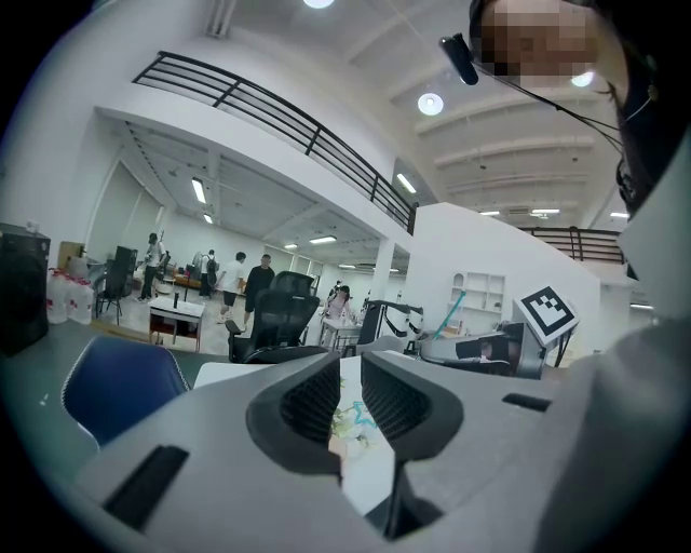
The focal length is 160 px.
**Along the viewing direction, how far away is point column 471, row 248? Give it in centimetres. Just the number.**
260.5

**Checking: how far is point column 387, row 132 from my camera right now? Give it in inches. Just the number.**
112.0

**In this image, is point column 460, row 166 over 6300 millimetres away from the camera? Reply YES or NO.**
NO

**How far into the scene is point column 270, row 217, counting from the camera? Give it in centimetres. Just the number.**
384.6

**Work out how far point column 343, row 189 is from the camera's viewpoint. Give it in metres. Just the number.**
2.315

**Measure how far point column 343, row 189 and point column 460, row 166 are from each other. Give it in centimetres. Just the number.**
442.8

